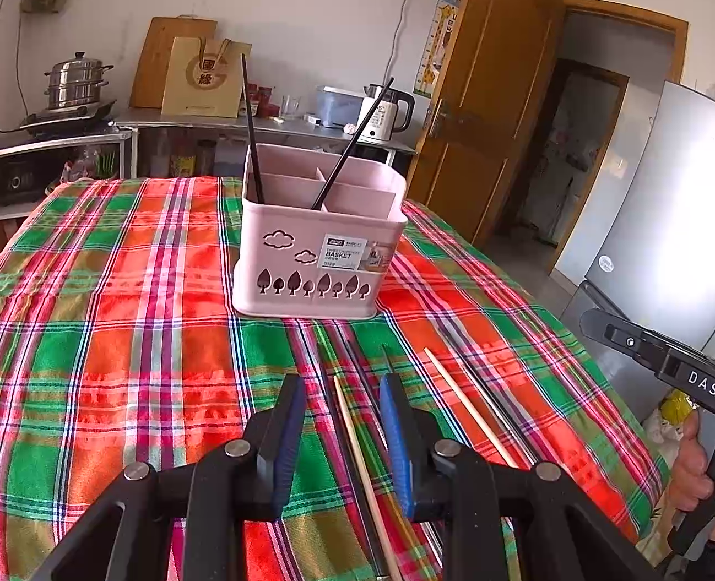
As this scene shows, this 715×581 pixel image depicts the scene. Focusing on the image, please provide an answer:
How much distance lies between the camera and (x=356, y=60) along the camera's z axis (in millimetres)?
1403

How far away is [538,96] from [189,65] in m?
1.768

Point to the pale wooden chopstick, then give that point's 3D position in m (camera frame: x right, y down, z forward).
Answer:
[371, 500], at (0.010, 0.136, 0.189)

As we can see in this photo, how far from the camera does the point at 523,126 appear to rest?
1583mm

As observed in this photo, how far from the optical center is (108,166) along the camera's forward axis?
898 millimetres

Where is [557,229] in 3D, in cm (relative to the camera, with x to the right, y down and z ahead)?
(245.2, -74.7, 359.2)

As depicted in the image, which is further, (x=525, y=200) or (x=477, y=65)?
(x=525, y=200)

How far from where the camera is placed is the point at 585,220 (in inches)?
92.93

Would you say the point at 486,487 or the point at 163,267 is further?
the point at 163,267

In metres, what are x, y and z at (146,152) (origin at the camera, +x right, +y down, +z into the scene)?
(-0.874, -0.583, 1.132)

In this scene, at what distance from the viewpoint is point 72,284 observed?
0.826 feet

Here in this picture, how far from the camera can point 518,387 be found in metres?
0.317

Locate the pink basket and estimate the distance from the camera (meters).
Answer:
(319, 245), 0.286 meters

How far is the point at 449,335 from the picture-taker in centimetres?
35.8

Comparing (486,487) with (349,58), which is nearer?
(486,487)

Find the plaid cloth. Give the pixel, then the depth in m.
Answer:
(74, 351), 0.200 m

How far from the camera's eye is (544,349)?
38.5 cm

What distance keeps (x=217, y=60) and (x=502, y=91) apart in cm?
130.3

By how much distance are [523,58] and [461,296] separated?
1.638 m

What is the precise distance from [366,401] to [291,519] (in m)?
0.114
